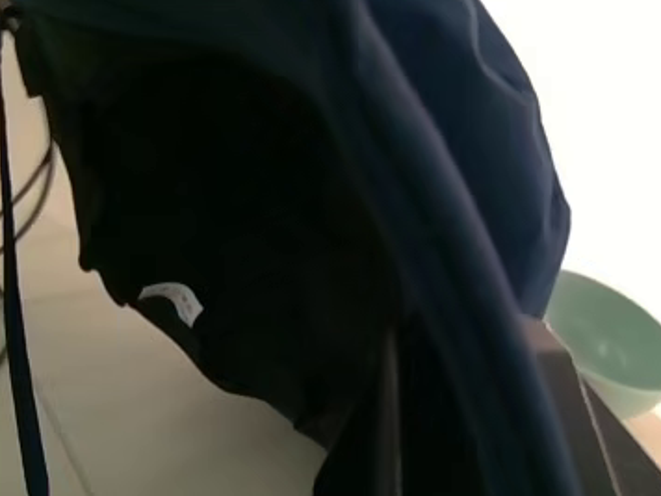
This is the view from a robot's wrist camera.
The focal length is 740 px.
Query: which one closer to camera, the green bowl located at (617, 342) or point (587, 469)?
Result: Point (587, 469)
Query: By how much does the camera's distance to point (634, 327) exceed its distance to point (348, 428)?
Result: 0.505 m
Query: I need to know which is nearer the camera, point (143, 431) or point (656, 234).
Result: Point (143, 431)
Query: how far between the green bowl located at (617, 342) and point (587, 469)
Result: 0.557 m
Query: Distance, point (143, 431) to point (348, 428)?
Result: 0.327 m
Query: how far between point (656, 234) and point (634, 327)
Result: 0.089 m
